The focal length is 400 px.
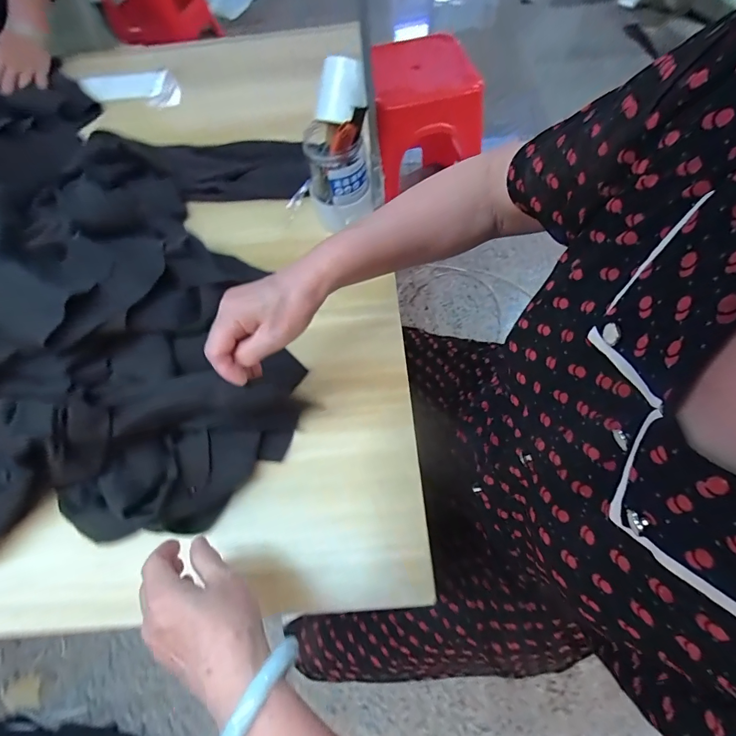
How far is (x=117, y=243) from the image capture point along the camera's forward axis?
436mm

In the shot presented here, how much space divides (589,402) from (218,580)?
0.885 feet

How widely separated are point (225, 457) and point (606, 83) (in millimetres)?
2654

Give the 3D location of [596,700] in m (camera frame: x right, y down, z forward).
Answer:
(0.518, 0.751, 0.905)

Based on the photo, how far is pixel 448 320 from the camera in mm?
1371

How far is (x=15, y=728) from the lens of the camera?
3.029ft

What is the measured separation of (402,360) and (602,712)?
1005mm

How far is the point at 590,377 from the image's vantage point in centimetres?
24.3

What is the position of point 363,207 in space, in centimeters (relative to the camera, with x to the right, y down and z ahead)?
(-0.6, -21.6, 53.7)

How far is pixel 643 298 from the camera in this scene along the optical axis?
201mm

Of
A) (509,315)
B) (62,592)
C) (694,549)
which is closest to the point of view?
(694,549)

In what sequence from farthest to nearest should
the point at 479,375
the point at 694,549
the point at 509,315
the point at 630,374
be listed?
the point at 509,315 → the point at 479,375 → the point at 630,374 → the point at 694,549

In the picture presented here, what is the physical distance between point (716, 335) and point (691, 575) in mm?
101

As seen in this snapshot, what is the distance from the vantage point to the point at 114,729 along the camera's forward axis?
36.62 inches

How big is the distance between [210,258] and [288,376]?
0.564ft

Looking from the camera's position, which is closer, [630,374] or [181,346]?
[630,374]

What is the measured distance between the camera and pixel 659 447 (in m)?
0.17

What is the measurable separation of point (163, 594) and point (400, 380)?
0.963ft

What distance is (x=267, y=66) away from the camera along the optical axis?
0.70m

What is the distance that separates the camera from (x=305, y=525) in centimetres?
39.3

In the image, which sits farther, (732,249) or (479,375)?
(479,375)

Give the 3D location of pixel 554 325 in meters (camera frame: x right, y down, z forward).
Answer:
(0.125, -0.028, 0.268)

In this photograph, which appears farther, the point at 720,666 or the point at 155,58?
the point at 155,58
